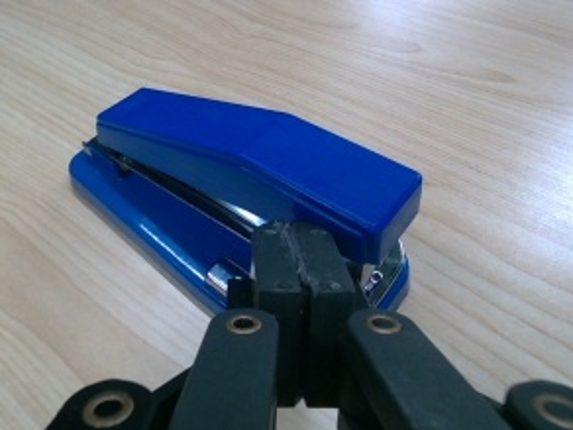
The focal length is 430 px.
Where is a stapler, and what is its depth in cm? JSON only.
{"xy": [195, 167], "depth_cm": 12.3}
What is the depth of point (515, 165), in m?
0.179
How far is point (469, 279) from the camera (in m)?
0.147
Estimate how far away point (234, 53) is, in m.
0.238
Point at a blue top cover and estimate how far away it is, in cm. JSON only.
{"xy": [271, 163], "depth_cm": 10.0}
